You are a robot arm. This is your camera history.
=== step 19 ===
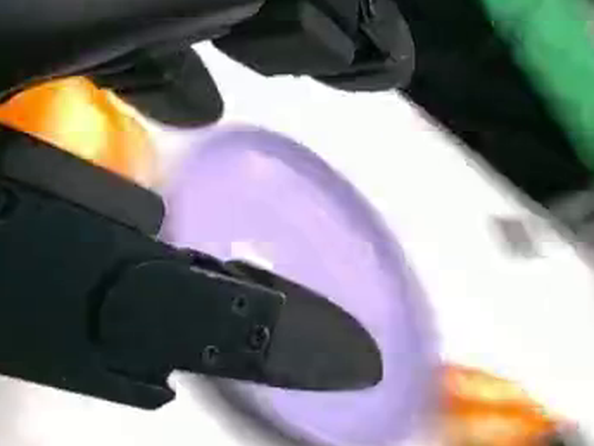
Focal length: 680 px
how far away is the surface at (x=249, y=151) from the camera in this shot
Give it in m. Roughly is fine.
The surface at (x=249, y=151) has a depth from the camera of 0.40 m.
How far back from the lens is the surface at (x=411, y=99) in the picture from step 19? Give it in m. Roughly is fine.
The distance between the lens and the surface at (x=411, y=99) in the picture from step 19 is 0.91 m.
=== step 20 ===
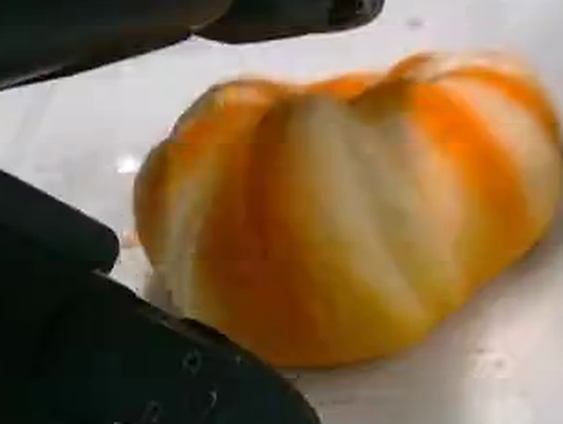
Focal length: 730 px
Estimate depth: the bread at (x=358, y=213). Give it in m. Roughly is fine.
The depth of the bread at (x=358, y=213) is 0.15 m.
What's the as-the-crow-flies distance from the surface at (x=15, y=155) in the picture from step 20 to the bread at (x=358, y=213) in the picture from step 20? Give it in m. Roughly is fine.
The Euclidean distance from the surface at (x=15, y=155) in the picture from step 20 to the bread at (x=358, y=213) in the picture from step 20 measures 0.18 m.
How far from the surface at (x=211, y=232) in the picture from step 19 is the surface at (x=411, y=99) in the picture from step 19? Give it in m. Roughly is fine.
The straight-line distance between the surface at (x=411, y=99) in the picture from step 19 and the surface at (x=211, y=232) in the picture from step 19 is 0.62 m.
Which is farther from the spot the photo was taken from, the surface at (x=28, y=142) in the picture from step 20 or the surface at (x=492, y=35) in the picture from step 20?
Of the surface at (x=28, y=142) in the picture from step 20 and the surface at (x=492, y=35) in the picture from step 20, the one with the larger depth is the surface at (x=28, y=142) in the picture from step 20.
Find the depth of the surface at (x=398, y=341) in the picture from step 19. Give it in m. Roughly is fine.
The surface at (x=398, y=341) in the picture from step 19 sits 0.42 m from the camera.
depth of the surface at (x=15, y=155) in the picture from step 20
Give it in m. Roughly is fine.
In camera coordinates, the surface at (x=15, y=155) in the picture from step 20 has a depth of 0.28 m.
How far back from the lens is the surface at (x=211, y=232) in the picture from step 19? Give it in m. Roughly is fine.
The depth of the surface at (x=211, y=232) in the picture from step 19 is 0.35 m.
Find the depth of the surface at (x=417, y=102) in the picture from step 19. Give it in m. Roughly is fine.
In camera coordinates, the surface at (x=417, y=102) in the picture from step 19 has a depth of 0.91 m.
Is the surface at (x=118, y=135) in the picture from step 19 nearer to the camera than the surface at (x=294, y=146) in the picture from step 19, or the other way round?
In the comparison between the surface at (x=294, y=146) in the picture from step 19 and the surface at (x=118, y=135) in the picture from step 19, the closer to the camera is the surface at (x=118, y=135) in the picture from step 19.
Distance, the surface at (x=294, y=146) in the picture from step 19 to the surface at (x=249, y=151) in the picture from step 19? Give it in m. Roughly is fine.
The direct distance between the surface at (x=294, y=146) in the picture from step 19 and the surface at (x=249, y=151) in the picture from step 19 works out to 0.04 m.
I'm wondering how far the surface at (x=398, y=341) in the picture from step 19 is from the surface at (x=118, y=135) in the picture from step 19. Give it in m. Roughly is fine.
Going straight from the surface at (x=118, y=135) in the picture from step 19 to the surface at (x=398, y=341) in the picture from step 19 covers 0.21 m.
